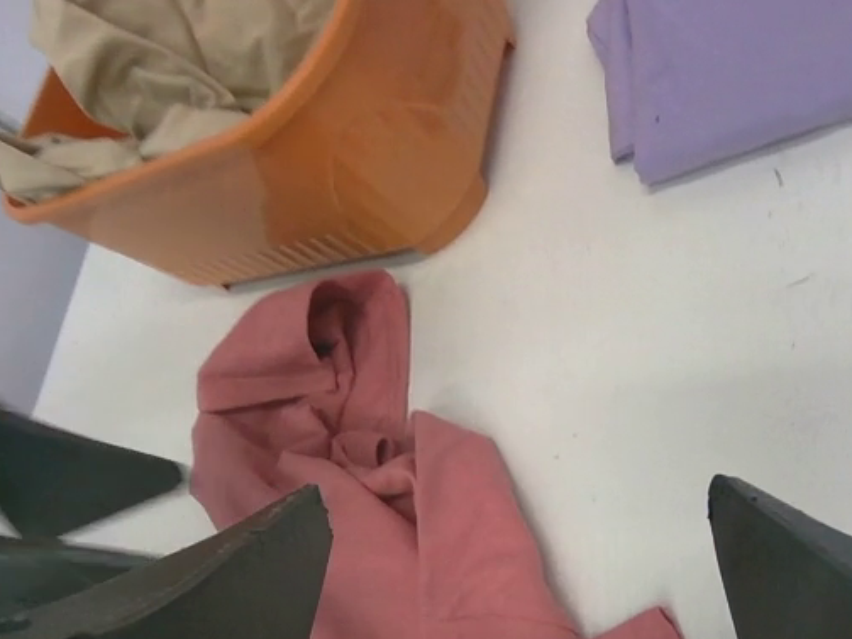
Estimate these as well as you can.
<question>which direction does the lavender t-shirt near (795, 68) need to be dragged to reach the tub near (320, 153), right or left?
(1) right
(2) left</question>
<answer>2</answer>
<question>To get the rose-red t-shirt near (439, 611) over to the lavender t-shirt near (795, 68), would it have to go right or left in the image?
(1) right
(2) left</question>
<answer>1</answer>
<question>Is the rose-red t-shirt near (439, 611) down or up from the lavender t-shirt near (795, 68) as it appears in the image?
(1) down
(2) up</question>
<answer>1</answer>
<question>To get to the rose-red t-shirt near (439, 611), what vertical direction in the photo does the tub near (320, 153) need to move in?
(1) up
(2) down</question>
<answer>2</answer>
